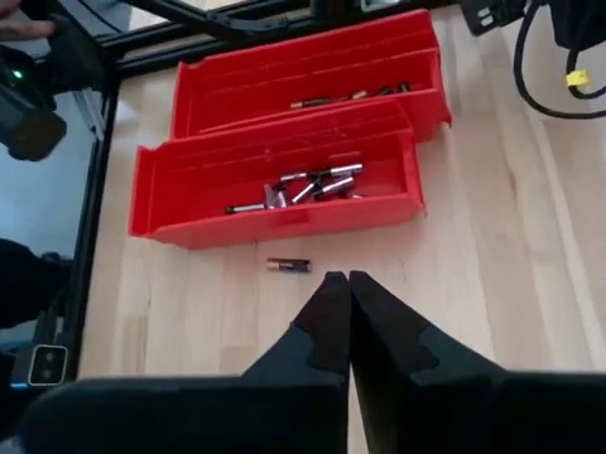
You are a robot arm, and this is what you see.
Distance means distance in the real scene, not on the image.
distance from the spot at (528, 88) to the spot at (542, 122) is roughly 4.8 cm
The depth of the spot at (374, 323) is 7.6 cm.
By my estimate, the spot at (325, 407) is 3.5 cm from the camera.
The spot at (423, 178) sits 46.1 cm from the camera.
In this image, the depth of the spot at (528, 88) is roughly 46.5 cm.
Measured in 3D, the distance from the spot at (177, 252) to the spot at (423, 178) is 30.8 cm.
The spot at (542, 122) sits 44.7 cm from the camera.
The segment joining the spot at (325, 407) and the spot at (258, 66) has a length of 49.6 cm.
